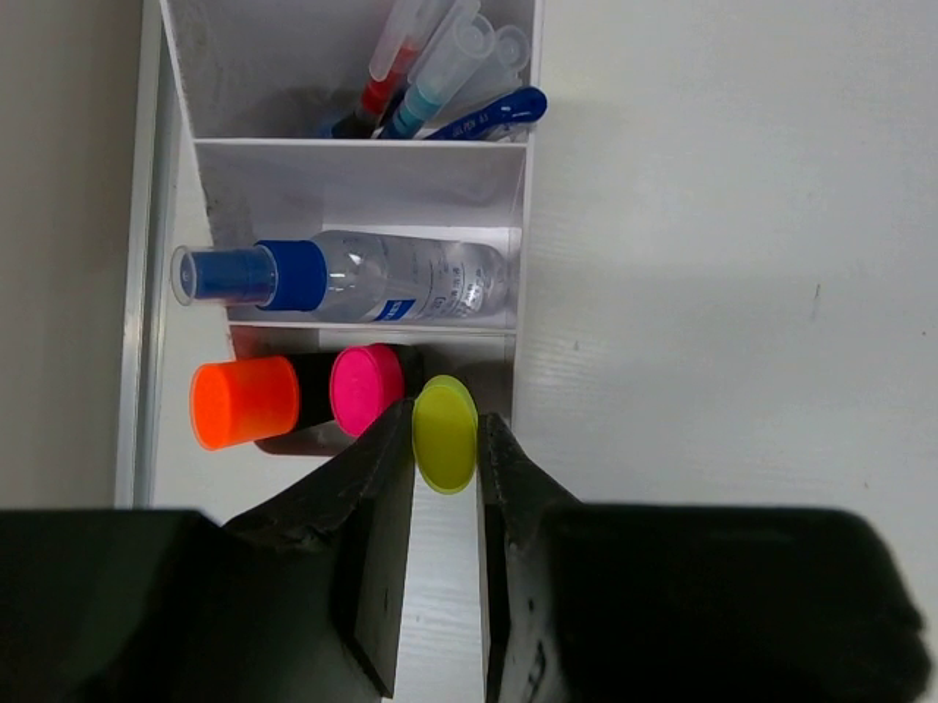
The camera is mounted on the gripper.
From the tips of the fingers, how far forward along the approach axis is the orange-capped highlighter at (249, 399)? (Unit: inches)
0.7
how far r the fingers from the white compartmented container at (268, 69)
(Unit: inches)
5.3
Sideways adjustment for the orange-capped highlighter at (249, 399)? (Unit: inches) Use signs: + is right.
-2.4
